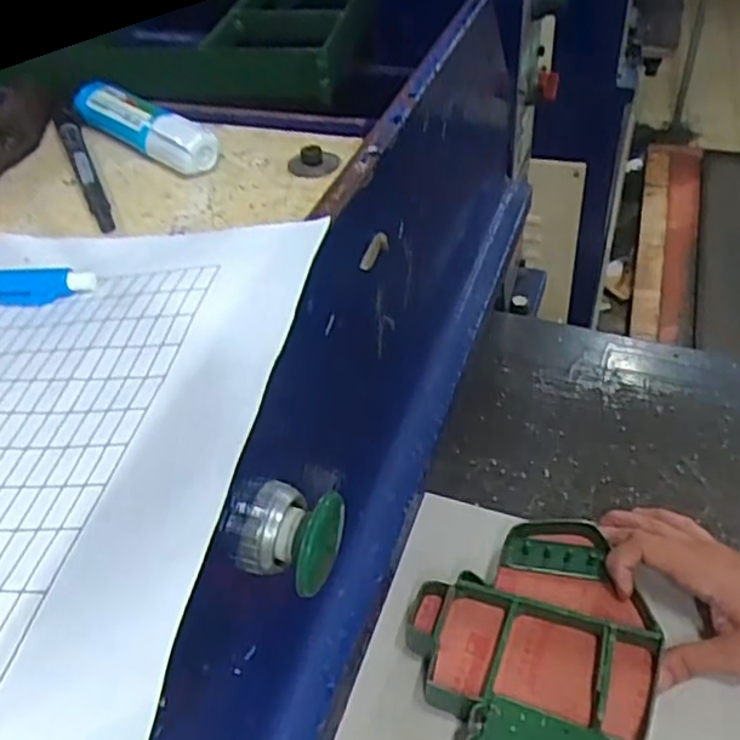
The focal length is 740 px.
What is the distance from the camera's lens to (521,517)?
56.7 centimetres

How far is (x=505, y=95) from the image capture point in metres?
0.635

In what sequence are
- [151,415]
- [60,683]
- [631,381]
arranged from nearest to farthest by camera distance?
[60,683] → [151,415] → [631,381]

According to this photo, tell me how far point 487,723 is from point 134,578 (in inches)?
13.10

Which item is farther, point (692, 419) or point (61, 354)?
point (692, 419)

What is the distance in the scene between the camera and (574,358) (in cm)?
70.0

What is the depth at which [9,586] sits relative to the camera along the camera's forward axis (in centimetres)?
17.3

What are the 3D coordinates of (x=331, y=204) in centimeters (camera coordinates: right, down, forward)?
(-1.5, -6.4, 28.8)

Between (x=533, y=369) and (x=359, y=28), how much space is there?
0.342 meters

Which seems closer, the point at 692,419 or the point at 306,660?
the point at 306,660

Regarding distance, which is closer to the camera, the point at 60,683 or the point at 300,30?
the point at 60,683

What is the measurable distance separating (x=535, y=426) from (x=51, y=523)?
505 mm

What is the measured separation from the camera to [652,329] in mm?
2235

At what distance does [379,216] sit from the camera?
0.333m

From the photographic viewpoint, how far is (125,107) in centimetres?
35.6

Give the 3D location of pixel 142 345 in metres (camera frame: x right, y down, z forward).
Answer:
(-0.073, -0.008, 0.237)

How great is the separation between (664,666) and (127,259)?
40.5cm

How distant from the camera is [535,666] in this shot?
1.527ft

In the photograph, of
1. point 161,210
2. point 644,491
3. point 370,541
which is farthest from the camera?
point 644,491

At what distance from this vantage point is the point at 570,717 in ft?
1.449

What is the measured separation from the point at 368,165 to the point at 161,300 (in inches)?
4.32

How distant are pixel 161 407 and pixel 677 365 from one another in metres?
0.578

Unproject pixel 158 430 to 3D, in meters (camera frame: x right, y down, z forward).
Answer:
(-0.058, 0.017, 0.204)
